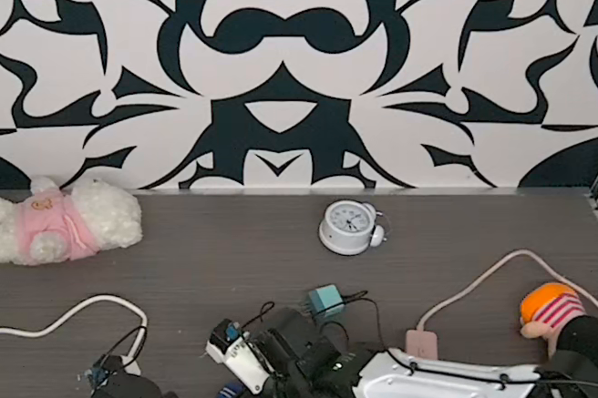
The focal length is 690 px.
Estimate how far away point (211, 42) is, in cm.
104.0
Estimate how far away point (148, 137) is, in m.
1.169
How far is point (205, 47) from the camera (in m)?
1.049
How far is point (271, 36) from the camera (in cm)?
103.9
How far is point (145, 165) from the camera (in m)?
1.210
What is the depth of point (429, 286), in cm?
108.2
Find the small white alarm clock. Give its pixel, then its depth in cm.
(346, 226), 112.6 cm
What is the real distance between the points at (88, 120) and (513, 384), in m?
0.832
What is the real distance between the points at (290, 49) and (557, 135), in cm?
49.0
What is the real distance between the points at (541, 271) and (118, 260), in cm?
67.0
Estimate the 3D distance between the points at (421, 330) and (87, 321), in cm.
49.9
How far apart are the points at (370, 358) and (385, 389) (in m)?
0.051
